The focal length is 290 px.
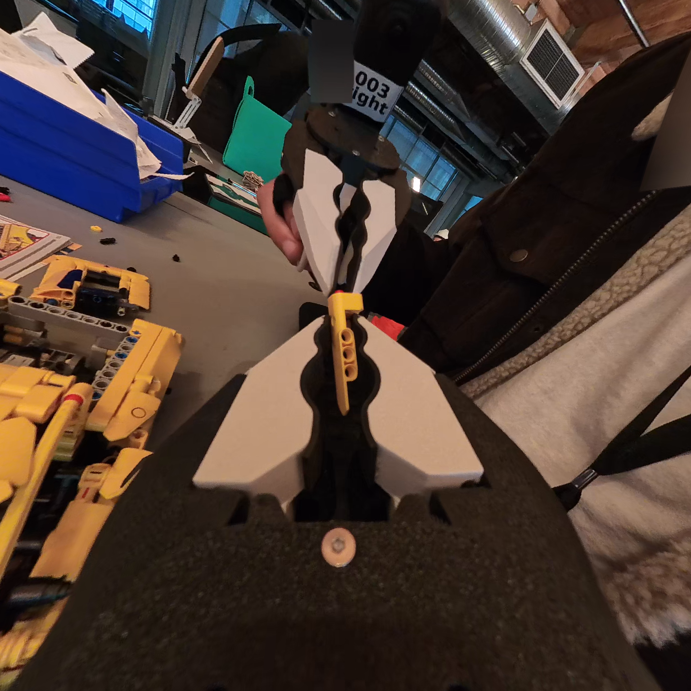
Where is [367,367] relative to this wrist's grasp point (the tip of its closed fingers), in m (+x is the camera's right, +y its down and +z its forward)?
(0.008, 0.022, -0.050)

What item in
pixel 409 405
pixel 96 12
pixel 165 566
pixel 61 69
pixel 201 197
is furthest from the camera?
pixel 96 12

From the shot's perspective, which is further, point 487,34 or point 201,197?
point 487,34

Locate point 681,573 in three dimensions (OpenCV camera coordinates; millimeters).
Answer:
(142, 96, 122)

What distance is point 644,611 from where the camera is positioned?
0.429ft

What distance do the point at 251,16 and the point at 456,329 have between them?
7.232 meters

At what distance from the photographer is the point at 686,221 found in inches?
7.24

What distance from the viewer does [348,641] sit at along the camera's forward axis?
1.58 inches

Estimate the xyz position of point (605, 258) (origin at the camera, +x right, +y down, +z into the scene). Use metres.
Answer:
(0.188, -0.063, 0.209)

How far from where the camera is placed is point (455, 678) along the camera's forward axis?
3.7 centimetres

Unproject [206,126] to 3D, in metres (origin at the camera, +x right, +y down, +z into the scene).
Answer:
(-0.689, -1.085, 1.436)

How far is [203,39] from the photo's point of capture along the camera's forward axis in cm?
483.5

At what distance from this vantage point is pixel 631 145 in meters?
0.218

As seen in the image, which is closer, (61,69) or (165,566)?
(165,566)

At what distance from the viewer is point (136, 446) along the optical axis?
0.458 feet

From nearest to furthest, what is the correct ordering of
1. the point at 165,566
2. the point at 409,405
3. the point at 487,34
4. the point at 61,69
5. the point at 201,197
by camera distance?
the point at 165,566 → the point at 409,405 → the point at 61,69 → the point at 201,197 → the point at 487,34

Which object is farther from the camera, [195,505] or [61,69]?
[61,69]

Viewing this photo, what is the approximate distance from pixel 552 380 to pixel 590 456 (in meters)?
0.055

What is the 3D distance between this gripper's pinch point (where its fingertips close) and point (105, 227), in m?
0.371

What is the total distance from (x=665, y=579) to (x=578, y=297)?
170mm

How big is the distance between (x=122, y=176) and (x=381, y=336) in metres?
0.402

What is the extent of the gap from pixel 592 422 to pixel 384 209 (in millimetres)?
199

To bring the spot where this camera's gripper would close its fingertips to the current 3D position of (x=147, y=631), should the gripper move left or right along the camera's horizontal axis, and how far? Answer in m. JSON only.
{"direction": "left", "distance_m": 0.028}

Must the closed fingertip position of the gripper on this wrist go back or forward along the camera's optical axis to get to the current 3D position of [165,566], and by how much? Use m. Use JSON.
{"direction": "back", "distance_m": 0.105}

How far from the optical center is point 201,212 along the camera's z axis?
0.572 m

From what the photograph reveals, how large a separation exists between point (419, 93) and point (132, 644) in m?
6.537

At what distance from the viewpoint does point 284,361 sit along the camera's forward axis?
0.329 ft
